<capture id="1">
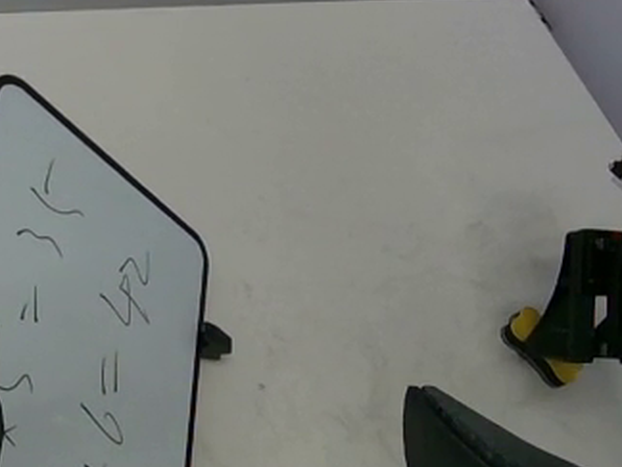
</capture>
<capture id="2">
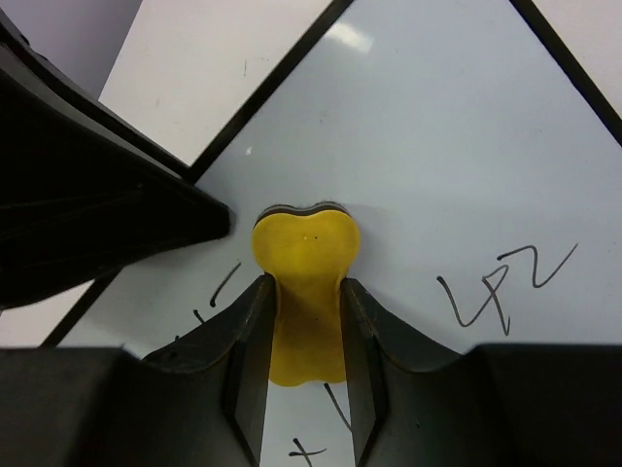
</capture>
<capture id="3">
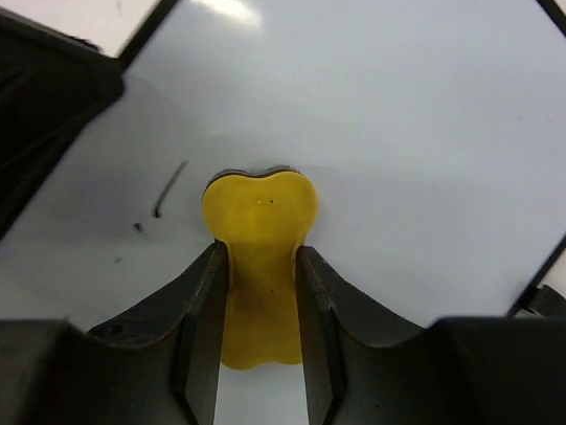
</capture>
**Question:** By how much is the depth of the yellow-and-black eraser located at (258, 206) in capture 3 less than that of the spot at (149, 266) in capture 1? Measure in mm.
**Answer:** 356 mm

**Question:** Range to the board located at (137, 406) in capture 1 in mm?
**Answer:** approx. 440 mm

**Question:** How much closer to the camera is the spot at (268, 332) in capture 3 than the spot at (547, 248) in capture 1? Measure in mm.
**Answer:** 623 mm

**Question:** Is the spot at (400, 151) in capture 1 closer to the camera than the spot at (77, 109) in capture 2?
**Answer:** nope

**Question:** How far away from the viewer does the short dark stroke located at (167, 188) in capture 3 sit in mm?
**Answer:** approx. 153 mm

